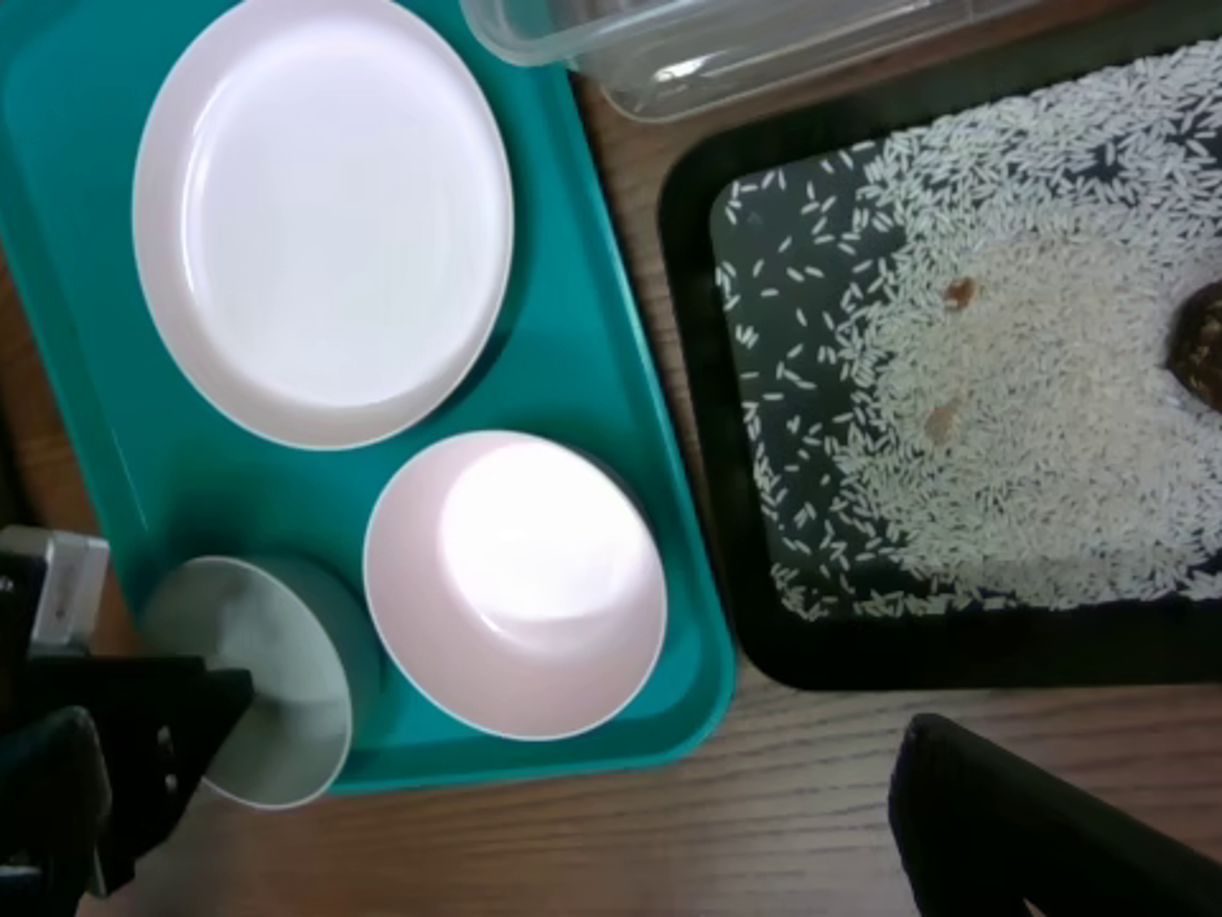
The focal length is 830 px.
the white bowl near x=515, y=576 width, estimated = 0.13 m.
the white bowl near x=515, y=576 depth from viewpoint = 0.35 m.
